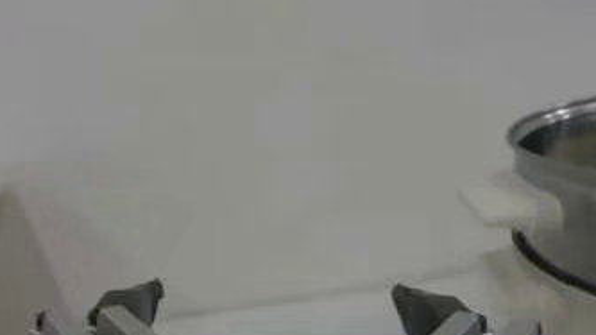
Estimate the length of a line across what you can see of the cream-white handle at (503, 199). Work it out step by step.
Real span ≈ 6.4 cm
Edges: (460, 193), (561, 207)
Span in pixels = √((561 − 460)² + (207 − 193)²) = 102 px
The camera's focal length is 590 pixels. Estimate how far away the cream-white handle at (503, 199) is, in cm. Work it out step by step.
Distance from the camera = focal length × real span / span in pixels = 590 × 6.4 / 102 = 37.0 cm
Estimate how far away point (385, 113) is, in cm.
67.8
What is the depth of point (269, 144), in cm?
68.7
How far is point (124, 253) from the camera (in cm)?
71.9
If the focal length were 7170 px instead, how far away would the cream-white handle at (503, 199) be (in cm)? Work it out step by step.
Distance from the camera = focal length × real span / span in pixels = 7170 × 6.4 / 102 = 449.9 cm
